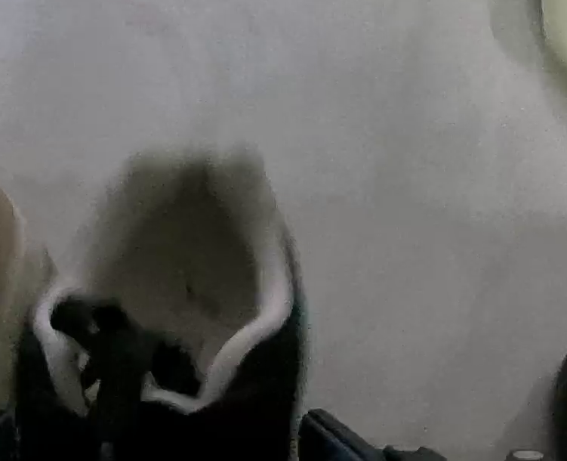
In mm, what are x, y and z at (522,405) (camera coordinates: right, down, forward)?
(120, 80, 247)

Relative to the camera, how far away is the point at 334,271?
29.4cm

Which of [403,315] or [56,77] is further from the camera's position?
[56,77]

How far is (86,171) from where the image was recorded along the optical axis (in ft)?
1.122

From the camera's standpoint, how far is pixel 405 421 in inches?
9.56

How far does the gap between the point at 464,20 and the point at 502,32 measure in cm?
3.5

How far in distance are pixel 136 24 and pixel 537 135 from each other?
0.336 meters

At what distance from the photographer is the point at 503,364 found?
0.260 meters

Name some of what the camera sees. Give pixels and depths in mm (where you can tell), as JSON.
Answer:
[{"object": "black shoe", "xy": [157, 341]}, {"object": "floor", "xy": [383, 113], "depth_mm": 373}]

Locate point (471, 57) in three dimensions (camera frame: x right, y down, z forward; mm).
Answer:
(156, -138, 420)

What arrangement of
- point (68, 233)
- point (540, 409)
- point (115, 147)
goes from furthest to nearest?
point (115, 147)
point (68, 233)
point (540, 409)

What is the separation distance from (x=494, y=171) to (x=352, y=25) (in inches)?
7.17

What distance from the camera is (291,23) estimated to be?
0.449 metres

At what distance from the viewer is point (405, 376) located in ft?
0.843

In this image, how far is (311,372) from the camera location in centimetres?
25.8

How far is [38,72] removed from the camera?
418mm

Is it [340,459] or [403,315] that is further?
[403,315]
